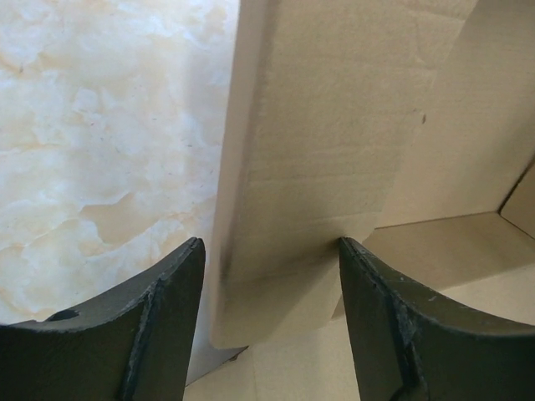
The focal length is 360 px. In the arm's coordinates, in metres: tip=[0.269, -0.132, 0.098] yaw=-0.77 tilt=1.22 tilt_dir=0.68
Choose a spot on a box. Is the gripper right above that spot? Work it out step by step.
Box: at (401, 95)
Spot straight below the gripper: (270, 247)
Error right in the picture ≈ 0.027 m
Error up in the picture ≈ 0.041 m
Picture right, in the arm's axes = (cos(yaw), sin(yaw)) = (cos(-0.77), sin(-0.77)) = (0.718, -0.696)
Picture up, in the arm's axes = (-sin(yaw), cos(yaw)) = (0.696, 0.718)
Move = error right × picture right + error up × picture up = 0.027 × (0.718, -0.696) + 0.041 × (0.696, 0.718) = (0.048, 0.011) m
Target = tip + move = (0.269, -0.132) + (0.048, 0.011) = (0.317, -0.121) m
Length of the move = √(0.048² + 0.011²) = 0.049 m
Lined up (within 0.02 m)? 0.049 ≥ 0.02, so no
